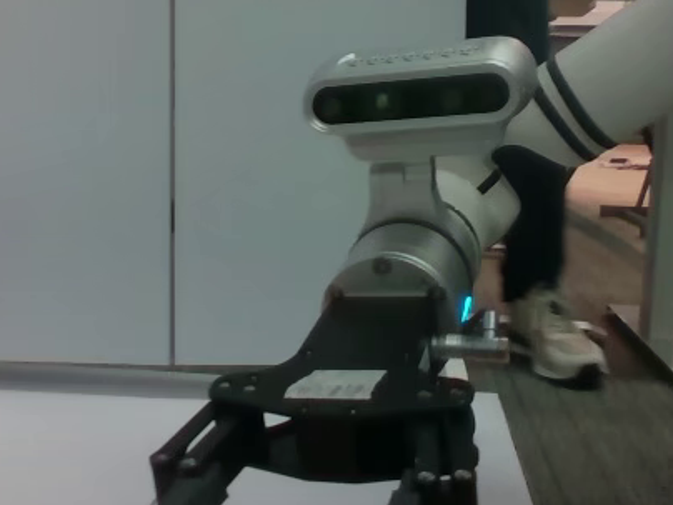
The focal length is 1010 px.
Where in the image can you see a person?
(535, 230)

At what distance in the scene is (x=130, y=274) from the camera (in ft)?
4.39

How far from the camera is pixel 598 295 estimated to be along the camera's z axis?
3.95 metres

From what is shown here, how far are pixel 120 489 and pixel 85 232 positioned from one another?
0.40m

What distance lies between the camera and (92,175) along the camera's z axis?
1.32 metres

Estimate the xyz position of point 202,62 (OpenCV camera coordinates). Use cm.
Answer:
(-17.1, -24.3, 128.0)

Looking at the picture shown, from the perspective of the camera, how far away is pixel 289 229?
1.31 metres

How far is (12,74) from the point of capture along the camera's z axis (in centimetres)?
129.9

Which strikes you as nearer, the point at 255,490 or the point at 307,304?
the point at 255,490

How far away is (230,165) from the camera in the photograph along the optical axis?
1300mm

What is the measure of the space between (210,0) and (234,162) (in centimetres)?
20.7

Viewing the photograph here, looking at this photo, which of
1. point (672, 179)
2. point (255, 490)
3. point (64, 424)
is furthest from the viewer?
point (672, 179)

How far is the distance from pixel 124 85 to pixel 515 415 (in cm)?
170.2

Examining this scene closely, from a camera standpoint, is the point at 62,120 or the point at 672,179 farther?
the point at 672,179

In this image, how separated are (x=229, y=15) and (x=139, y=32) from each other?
119 millimetres

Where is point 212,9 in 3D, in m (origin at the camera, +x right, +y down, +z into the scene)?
(-0.157, -0.309, 1.267)

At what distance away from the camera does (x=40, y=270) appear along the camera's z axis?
1.35 metres

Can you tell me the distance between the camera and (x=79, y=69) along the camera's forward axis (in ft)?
4.24
